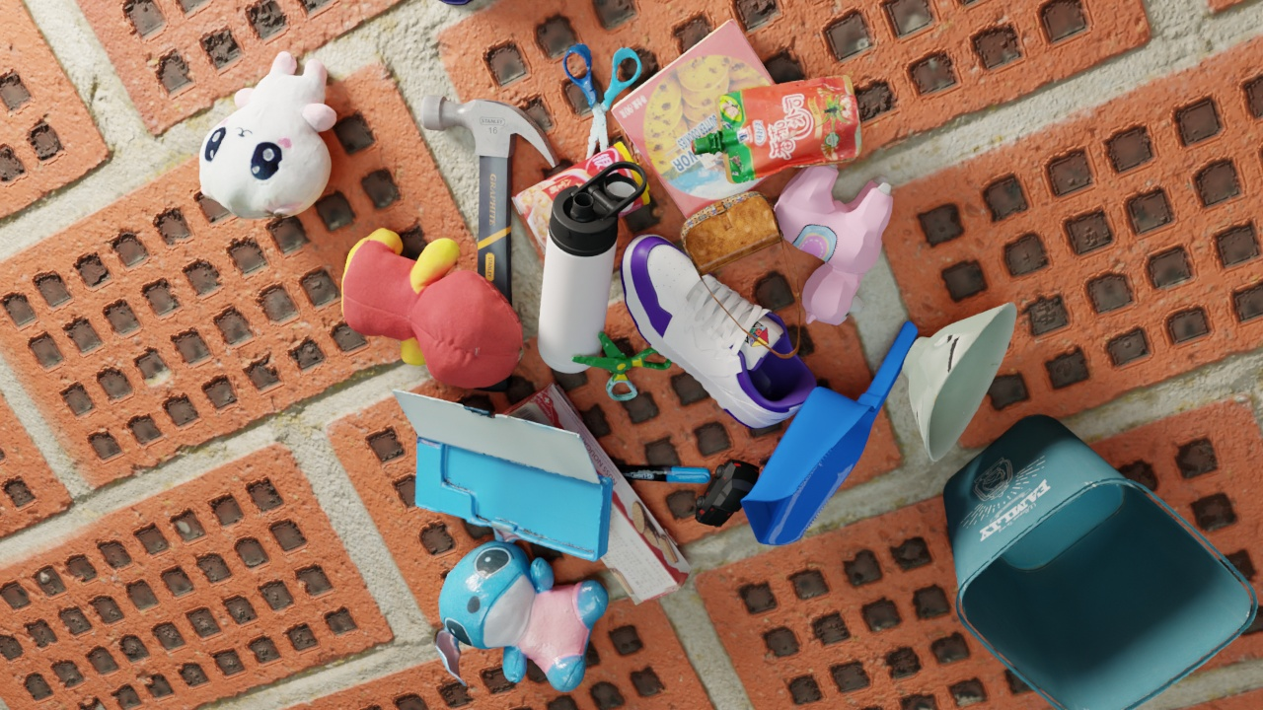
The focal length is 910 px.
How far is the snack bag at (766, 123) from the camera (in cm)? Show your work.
Edge pixels: (691, 146), (858, 112)
Actual size: about 15.8 cm
Apparent size = sqrt((858 - 691)^2 + (146 - 112)^2) = 170 px
Depth = focal length * actual size / apparent size = 910 * 15.8 / 170 = 84.6 cm
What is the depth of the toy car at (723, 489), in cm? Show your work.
Edge pixels: (745, 461), (706, 525)
Actual size: about 8.2 cm
Apparent size = sqrt((745 - 706)^2 + (525 - 461)^2) = 75 px
Depth = focal length * actual size / apparent size = 910 * 8.2 / 75 = 99.5 cm
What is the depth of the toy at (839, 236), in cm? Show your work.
Edge pixels: (832, 165), (832, 325)
Actual size: about 15.7 cm
Apparent size = 325 - 165 = 160 px
Depth = focal length * actual size / apparent size = 910 * 15.7 / 160 = 89.3 cm
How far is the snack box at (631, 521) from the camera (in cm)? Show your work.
Edge pixels: (525, 399), (670, 592)
Actual size: about 27.3 cm
Apparent size = sqrt((670 - 525)^2 + (592 - 399)^2) = 241 px
Depth = focal length * actual size / apparent size = 910 * 27.3 / 241 = 103.1 cm
